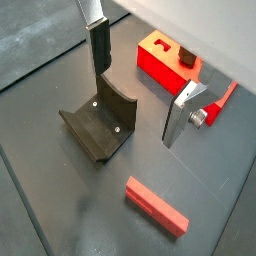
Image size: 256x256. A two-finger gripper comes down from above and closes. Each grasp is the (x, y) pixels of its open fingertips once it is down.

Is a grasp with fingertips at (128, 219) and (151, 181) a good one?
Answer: Yes

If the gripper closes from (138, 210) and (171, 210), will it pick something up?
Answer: No

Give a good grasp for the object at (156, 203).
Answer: [[149, 232], [160, 191]]

